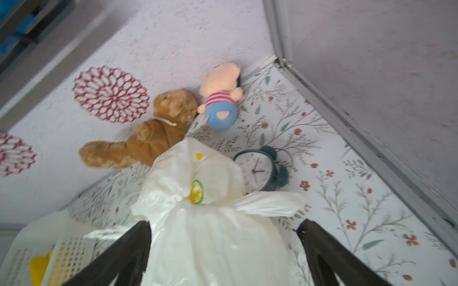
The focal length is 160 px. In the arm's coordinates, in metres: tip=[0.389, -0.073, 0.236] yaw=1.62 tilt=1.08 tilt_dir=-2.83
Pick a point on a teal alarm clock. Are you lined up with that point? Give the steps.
Teal alarm clock: pixel (260, 171)
Going straight down, the gripper lands at: (274, 239)
Offset right in the image ≈ -0.022 m
Offset up in the image ≈ 0.102 m
Image right, in the arm's axes = (cos(yaw), sin(yaw)) = (cos(1.62), sin(1.62)) = (-0.049, 0.999)
Image up, in the arm's axes = (-sin(yaw), cos(yaw)) = (-0.999, -0.049)
Move = offset right × image right + offset up × image up = -0.022 × (-0.049, 0.999) + 0.102 × (-0.999, -0.049) = (-0.101, -0.027) m
Goal = tip + move = (0.389, -0.073) + (-0.101, -0.027) = (0.288, -0.100) m
Length of the move = √((-0.101)² + (-0.027)²) = 0.105 m
Lined up (within 0.02 m)? 0.105 ≥ 0.02, so no
